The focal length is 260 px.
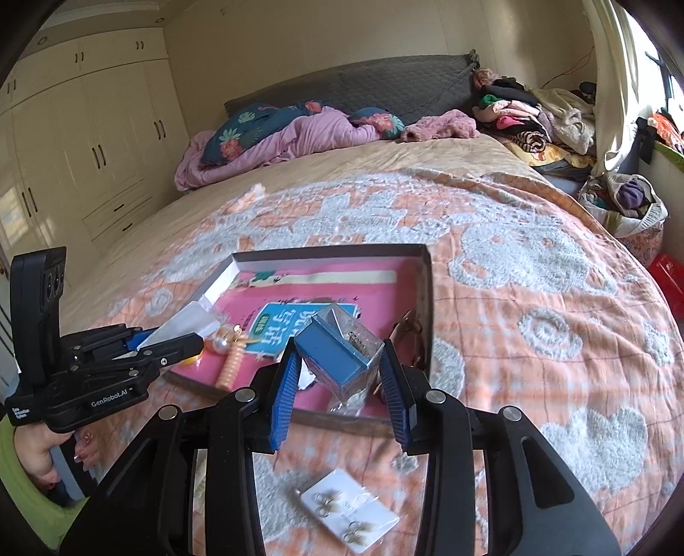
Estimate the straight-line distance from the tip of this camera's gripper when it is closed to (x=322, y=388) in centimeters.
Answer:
11.2

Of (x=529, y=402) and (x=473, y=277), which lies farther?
(x=473, y=277)

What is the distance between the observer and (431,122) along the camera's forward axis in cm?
117.8

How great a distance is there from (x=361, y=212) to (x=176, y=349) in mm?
447

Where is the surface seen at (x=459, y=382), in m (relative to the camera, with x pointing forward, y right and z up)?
(0.194, 0.101, -0.086)

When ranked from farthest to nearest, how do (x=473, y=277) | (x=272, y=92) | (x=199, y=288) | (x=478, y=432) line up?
(x=272, y=92) > (x=199, y=288) > (x=473, y=277) > (x=478, y=432)

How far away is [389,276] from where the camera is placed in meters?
0.34

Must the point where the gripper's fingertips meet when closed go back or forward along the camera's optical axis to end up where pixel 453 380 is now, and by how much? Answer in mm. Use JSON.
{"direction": "forward", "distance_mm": 69}

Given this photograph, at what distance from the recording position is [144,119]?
1663mm

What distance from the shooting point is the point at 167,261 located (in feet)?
1.85

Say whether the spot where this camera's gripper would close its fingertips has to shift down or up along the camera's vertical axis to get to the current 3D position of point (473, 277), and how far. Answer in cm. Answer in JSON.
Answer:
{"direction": "up", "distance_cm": 4.1}

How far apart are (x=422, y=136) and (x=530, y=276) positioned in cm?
113.9

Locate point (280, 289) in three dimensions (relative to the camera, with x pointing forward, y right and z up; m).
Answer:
(0.361, -0.083, -0.012)

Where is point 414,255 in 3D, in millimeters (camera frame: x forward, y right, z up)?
(326, 95, 33)

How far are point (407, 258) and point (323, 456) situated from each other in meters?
0.25

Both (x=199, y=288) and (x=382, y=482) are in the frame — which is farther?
(x=199, y=288)

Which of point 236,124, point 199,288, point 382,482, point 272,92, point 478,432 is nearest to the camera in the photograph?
point 478,432

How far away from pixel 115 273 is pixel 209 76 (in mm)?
2418

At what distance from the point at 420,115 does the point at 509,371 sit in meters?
1.91

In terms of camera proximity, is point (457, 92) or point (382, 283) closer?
point (382, 283)

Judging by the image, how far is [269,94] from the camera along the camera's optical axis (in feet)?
5.79

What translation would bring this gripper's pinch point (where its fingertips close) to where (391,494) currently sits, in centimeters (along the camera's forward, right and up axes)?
(1.1, 3.6, -11.7)

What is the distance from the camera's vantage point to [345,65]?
1560 mm

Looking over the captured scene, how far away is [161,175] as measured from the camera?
2.04 meters

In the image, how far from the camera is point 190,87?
1.89 meters

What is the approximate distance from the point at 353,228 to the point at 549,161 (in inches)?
53.53

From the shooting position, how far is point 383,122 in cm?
126.8
